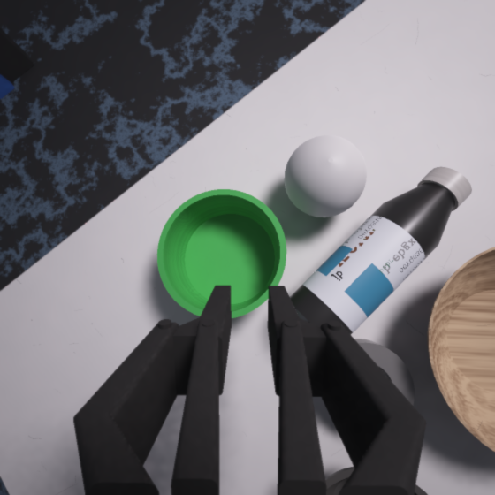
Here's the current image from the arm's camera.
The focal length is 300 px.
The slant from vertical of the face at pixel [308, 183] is 51 degrees.
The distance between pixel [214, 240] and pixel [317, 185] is 3.7 inches.
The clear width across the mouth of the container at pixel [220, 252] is 3.2 inches.
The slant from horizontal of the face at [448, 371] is 47 degrees.
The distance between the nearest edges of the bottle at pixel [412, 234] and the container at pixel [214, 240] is 0.4 inches.
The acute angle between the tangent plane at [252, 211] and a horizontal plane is 82 degrees.
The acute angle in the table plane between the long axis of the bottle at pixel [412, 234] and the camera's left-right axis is 45 degrees.
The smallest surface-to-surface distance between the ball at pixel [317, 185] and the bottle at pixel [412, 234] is 0.5 inches.
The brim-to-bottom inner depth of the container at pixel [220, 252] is 1.4 inches.
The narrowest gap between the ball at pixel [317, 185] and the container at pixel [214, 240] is 0.7 inches.
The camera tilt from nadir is 11 degrees.
